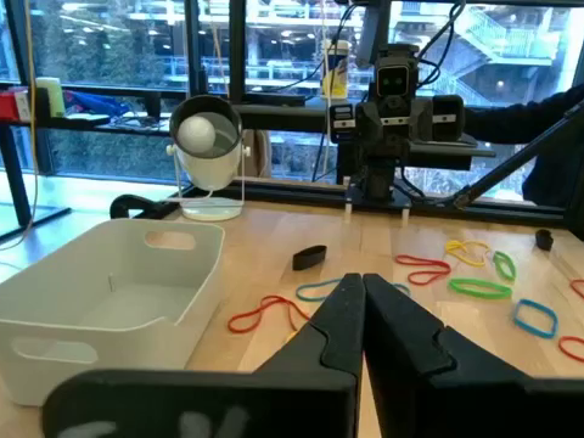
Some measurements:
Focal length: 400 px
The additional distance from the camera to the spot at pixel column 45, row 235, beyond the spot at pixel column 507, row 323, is 90.7 in.
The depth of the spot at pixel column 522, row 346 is 14.9 in.
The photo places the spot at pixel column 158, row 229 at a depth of 17.3 in.
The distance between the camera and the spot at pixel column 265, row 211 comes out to 29.2 in.
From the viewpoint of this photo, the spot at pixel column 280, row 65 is 116.0 in away.
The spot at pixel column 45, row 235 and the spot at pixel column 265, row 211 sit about 100.4 in from each other.
